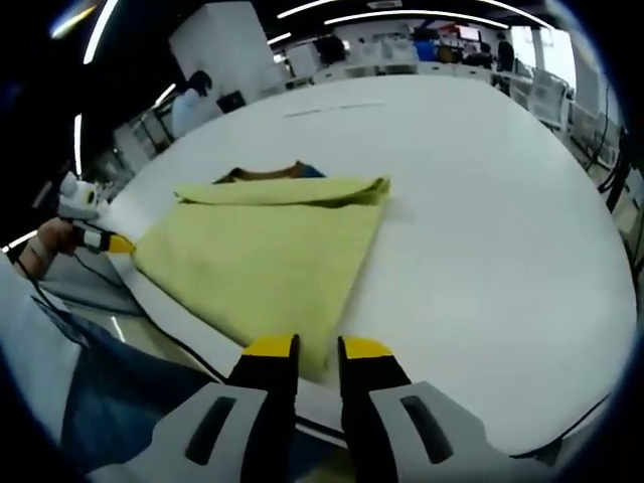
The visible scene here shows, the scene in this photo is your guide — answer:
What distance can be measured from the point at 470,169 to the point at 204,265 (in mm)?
310

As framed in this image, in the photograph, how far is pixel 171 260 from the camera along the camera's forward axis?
0.734 ft

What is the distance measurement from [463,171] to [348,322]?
0.671 ft

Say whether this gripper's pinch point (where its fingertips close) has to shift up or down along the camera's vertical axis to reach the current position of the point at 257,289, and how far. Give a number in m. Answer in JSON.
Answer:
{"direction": "up", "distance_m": 0.019}

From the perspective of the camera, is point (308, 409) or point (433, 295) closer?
point (308, 409)

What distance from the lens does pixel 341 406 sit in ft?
0.308

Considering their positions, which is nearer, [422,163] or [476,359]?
[476,359]

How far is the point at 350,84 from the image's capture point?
2.383ft

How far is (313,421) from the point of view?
0.092 metres

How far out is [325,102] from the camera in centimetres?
54.9

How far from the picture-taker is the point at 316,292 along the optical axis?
141 mm

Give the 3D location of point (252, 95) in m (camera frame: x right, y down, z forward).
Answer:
(-0.903, -2.034, 2.325)

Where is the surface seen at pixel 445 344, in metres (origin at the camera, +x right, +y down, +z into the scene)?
(0.075, 0.060, 0.099)

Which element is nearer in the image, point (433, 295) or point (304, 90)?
point (433, 295)

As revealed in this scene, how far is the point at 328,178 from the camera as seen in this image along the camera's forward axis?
21.8cm

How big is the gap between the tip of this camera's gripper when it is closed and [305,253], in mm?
66

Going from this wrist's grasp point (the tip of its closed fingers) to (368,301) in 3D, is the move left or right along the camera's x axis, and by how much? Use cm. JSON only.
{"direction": "right", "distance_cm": 2.2}

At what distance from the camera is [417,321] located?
115 millimetres

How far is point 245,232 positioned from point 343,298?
0.131 m

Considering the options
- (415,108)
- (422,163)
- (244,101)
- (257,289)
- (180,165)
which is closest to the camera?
(257,289)

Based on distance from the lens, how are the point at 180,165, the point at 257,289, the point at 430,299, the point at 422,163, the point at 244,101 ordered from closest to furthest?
the point at 430,299 < the point at 257,289 < the point at 422,163 < the point at 180,165 < the point at 244,101

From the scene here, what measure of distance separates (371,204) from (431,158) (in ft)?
0.388

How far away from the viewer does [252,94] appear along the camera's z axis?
7.606 feet

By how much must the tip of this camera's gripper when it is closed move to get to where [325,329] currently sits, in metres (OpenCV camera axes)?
(-0.007, -0.003, -0.007)

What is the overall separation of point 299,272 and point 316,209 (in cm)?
7.1

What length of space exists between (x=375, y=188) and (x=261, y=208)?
0.416 feet

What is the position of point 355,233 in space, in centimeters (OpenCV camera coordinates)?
(3.0, -0.7, 16.7)
